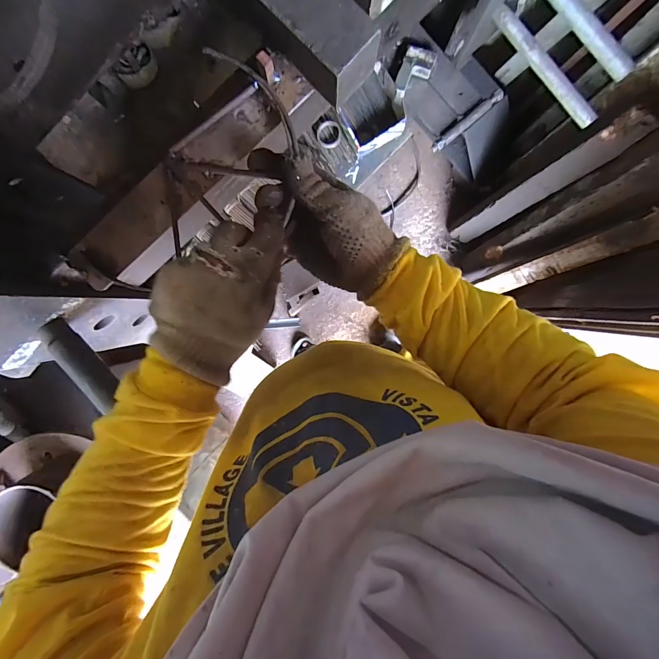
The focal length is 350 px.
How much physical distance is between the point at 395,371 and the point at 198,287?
186mm

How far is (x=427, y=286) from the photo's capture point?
304 mm

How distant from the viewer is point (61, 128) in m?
1.226

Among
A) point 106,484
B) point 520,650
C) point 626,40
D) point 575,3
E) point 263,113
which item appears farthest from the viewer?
point 626,40

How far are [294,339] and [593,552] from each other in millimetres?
1205

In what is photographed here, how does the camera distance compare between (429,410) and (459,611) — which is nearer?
(459,611)

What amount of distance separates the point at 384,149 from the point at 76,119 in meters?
1.184

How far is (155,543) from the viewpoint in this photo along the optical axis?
281 millimetres

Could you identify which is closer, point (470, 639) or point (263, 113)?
point (470, 639)

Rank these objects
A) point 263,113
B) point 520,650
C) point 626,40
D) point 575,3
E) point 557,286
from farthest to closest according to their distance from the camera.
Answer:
1. point 557,286
2. point 626,40
3. point 575,3
4. point 263,113
5. point 520,650

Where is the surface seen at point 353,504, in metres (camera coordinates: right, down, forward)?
(0.011, 0.086, 0.171)

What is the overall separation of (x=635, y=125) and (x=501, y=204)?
0.321 m

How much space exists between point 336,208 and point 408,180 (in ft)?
3.568

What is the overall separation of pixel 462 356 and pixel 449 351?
0.039 feet

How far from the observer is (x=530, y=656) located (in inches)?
4.60

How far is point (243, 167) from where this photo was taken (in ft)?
1.055

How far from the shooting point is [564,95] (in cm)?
62.9

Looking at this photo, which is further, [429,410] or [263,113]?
[263,113]

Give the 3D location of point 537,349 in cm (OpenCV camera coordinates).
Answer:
(16.7, 1.6, 29.0)

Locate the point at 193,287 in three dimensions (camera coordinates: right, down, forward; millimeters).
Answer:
(-100, -31, 250)

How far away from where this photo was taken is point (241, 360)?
108.3cm

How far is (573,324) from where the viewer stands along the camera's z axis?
0.820 metres

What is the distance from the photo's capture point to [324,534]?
0.541 ft
